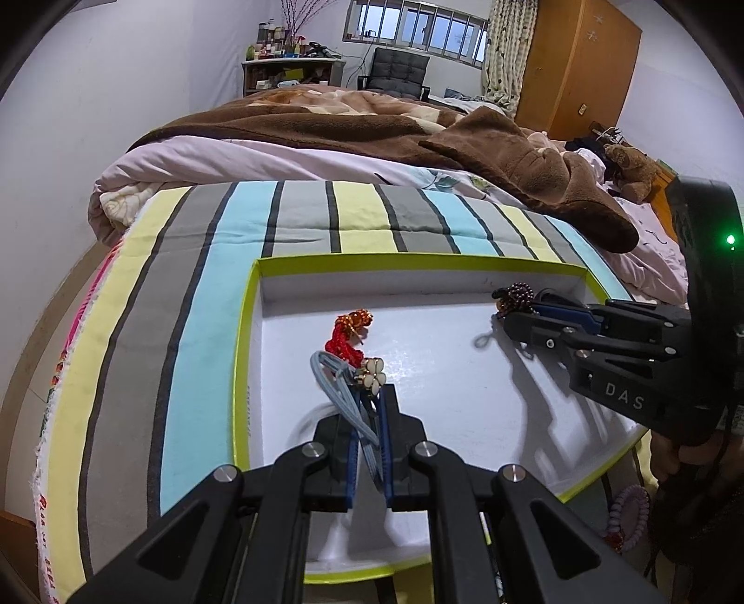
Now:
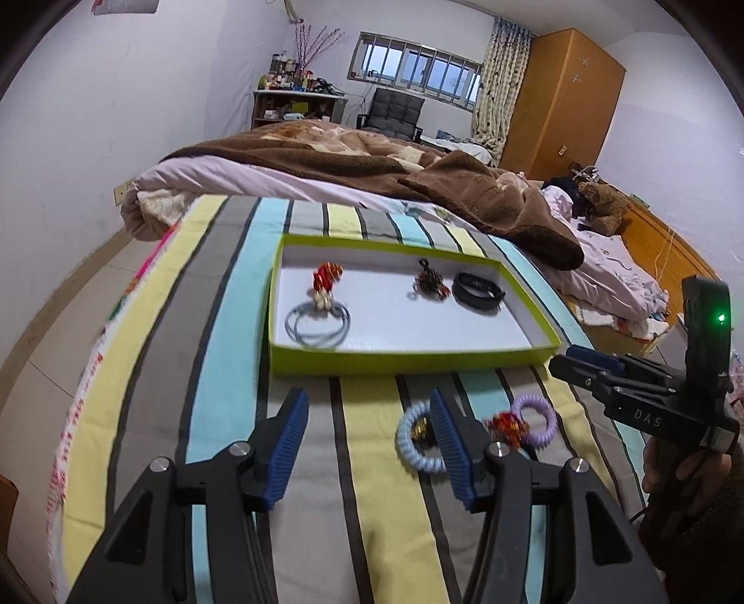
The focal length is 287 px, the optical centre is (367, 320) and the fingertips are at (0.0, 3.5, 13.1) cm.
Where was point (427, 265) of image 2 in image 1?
[510, 297]
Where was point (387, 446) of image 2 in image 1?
out of view
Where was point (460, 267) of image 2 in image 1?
[539, 283]
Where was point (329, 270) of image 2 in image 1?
[350, 325]
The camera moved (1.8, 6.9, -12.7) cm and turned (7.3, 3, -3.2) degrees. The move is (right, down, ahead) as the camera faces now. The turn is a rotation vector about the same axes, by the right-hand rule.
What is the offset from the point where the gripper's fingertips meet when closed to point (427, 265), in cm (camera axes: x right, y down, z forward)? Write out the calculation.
Same point in image 1: (510, 297)
Lens distortion: small
Corrected for the turn = (510, 297) rotated by (-7.3, -3, 3.2) degrees = (492, 341)
Shift in y = 341 - 265 = 76 px
Pixels from centre = 341 - 320 = 21 px
Depth = (focal length · move down - pixels from centre · move ahead) / shift = (287 · 6.9 - 21 · (-12.7)) / 76 = (1980.3 - (-266.7)) / 76 = 2247 / 76 = 29.6 cm
Right of the camera ≈ 6.3 cm
Down from the camera ≈ -5.8 cm
From the fingertips = (right, down, depth) - fingertips = (6.3, -5.8, 29.6) - (0.0, 3.5, 13.1) = (6.3, -9.3, 16.5) cm
Between the fingers? no
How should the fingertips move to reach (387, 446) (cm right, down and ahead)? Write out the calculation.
Same point in image 1: out of view, so can't triangulate
Depth ≈ 17.7 cm
Right of the camera ≈ 1.3 cm
Down from the camera ≈ 8.4 cm
From the fingertips = (right, down, depth) - fingertips = (1.3, 8.4, 17.7) - (0.0, 3.5, 13.1) = (1.3, 4.9, 4.6) cm
Between the fingers? no
